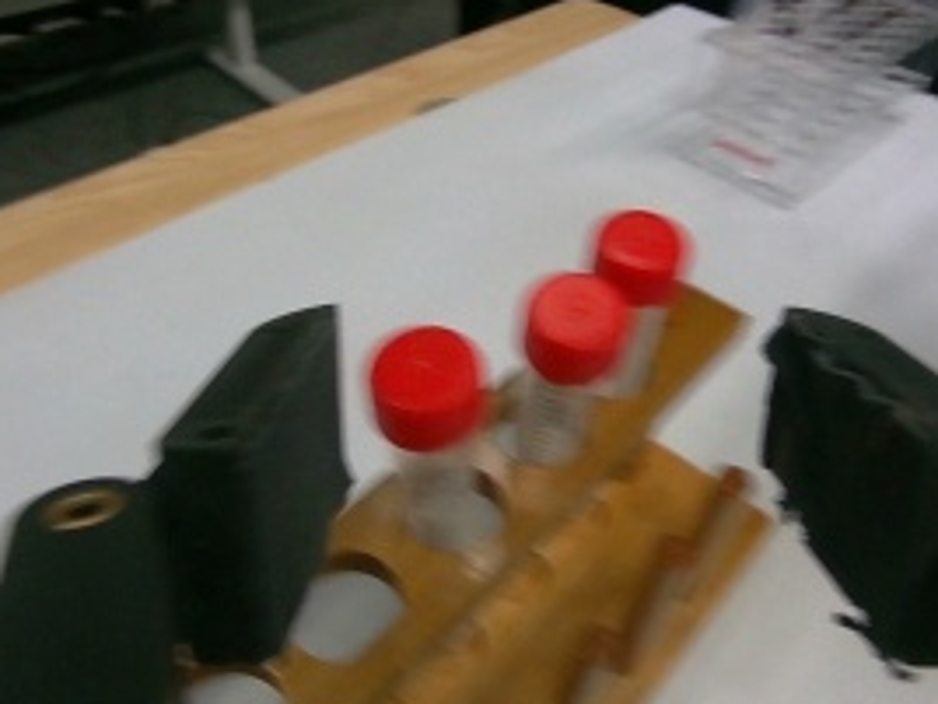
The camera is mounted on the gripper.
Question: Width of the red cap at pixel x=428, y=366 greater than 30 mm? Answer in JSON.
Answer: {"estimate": false}

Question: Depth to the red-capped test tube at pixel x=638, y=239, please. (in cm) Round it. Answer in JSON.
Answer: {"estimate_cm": 16}

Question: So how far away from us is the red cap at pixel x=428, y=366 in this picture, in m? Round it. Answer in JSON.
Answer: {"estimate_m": 0.13}

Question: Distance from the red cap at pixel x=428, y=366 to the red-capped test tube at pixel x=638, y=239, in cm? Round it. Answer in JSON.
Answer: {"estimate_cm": 6}

